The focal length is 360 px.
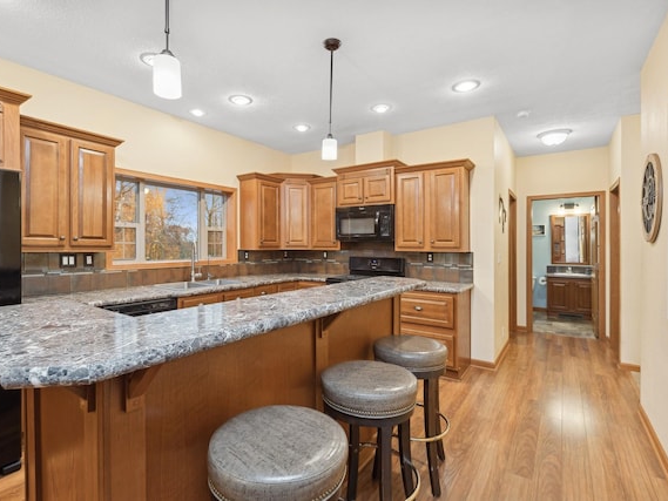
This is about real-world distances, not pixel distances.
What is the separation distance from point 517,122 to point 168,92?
3.77 meters

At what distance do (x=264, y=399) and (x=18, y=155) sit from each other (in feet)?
7.49

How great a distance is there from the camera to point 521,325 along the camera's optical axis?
5.58 metres

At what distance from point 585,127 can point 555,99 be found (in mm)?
1127

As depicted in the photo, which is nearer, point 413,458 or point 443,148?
point 413,458

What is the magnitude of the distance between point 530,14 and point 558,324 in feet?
18.0

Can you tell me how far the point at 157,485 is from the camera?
1.08 meters

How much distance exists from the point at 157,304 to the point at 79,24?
6.68ft

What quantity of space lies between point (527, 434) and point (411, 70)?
112 inches

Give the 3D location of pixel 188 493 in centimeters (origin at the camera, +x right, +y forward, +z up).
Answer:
(-49, 116, -81)

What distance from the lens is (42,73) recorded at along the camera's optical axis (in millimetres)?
2773

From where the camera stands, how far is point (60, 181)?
2595 millimetres

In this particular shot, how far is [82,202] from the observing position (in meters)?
2.73

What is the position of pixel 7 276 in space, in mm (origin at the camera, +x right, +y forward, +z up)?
(-1945, 2042, -154)

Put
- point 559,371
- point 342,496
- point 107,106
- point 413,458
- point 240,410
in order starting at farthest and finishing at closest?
point 559,371 > point 107,106 > point 413,458 > point 342,496 > point 240,410

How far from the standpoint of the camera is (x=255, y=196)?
446cm

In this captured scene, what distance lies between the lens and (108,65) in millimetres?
2684

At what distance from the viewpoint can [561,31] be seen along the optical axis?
7.79 ft

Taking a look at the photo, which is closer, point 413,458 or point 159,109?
point 413,458

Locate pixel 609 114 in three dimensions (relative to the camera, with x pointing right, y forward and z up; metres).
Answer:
(2.87, 3.82, 1.42)

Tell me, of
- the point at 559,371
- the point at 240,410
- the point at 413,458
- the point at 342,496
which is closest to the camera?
the point at 240,410

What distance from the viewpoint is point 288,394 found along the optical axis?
158cm

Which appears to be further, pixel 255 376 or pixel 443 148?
pixel 443 148
